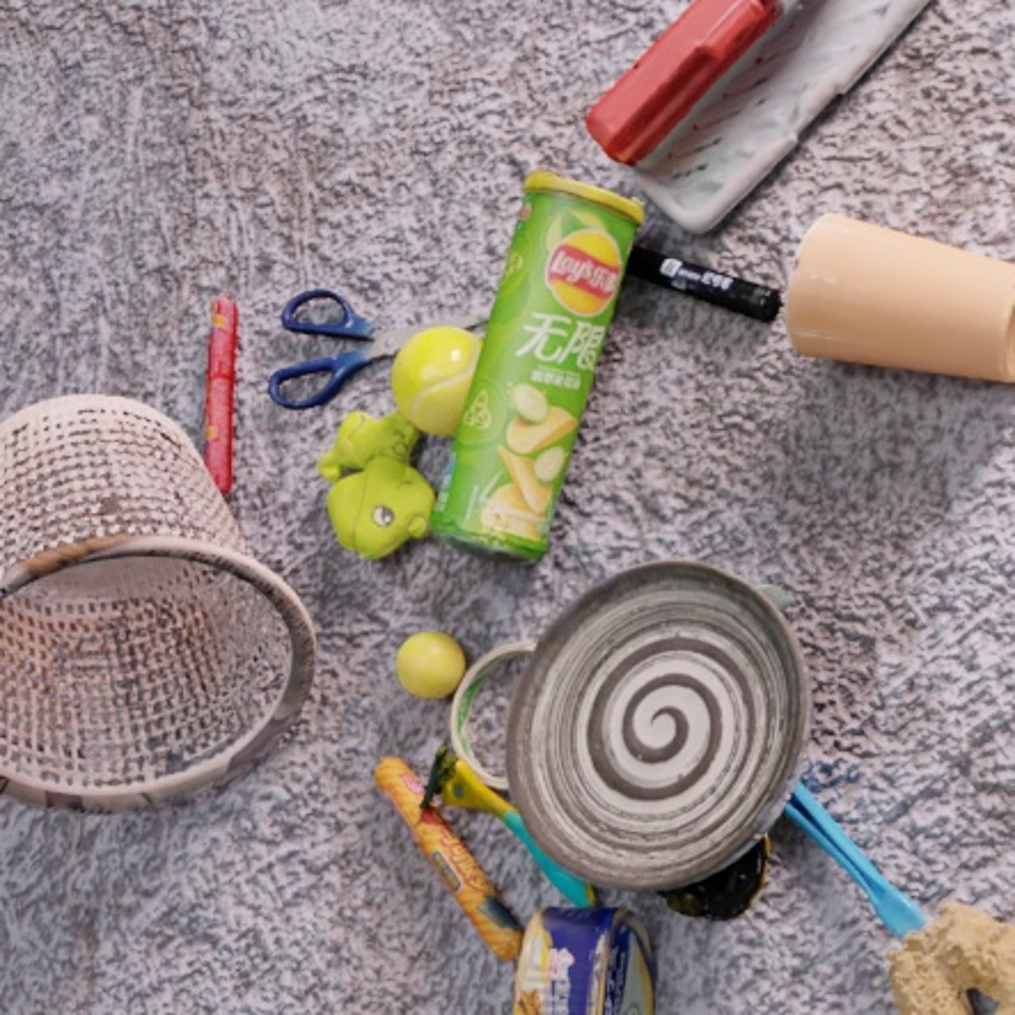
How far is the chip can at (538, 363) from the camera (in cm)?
121.2
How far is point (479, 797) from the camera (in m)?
1.164
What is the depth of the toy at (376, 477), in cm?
129.4
